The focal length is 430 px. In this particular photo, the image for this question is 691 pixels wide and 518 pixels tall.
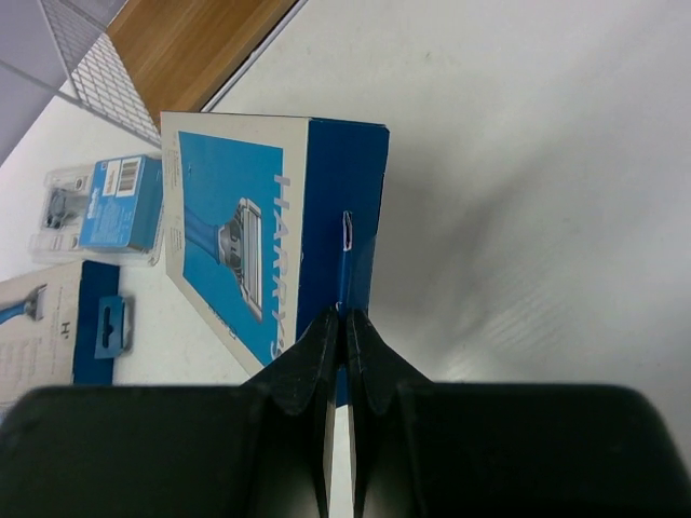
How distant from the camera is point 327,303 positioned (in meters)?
0.137

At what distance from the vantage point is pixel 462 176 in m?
0.239

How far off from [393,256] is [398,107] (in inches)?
3.79

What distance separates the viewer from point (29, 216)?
45.7 cm

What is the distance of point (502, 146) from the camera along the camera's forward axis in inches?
9.14

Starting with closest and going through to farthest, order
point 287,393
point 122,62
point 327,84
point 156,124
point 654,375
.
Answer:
point 287,393
point 654,375
point 327,84
point 156,124
point 122,62

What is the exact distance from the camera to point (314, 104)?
0.988 feet

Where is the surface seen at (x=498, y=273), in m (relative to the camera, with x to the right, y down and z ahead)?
(0.080, 0.008, 0.220)

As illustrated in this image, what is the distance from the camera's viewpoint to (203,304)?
21.7 cm

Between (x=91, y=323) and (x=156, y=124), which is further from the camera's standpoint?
(x=156, y=124)

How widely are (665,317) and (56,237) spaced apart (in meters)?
0.484

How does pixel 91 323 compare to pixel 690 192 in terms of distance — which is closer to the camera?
pixel 690 192

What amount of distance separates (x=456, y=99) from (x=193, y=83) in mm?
224

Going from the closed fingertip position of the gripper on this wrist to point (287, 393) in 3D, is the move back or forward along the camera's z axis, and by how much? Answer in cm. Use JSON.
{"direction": "back", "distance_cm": 7.4}

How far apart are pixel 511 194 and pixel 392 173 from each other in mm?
72

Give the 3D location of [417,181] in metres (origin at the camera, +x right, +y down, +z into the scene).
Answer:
(0.044, -0.045, 0.252)

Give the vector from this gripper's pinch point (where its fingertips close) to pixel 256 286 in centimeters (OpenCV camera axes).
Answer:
(-3.0, -0.8, 1.1)

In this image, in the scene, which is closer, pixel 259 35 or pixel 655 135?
pixel 655 135

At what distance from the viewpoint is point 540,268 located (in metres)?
0.211

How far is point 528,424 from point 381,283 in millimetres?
219

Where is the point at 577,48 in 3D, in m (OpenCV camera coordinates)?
(0.125, -0.112, 0.224)

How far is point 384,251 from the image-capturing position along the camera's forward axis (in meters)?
0.253

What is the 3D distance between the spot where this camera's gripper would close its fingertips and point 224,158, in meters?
0.080

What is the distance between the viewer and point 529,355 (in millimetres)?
206

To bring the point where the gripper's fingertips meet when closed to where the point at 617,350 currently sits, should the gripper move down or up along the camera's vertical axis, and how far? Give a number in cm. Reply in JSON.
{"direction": "down", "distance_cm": 2.3}

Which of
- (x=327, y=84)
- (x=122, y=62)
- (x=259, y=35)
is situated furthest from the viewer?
(x=122, y=62)

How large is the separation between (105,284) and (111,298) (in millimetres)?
16
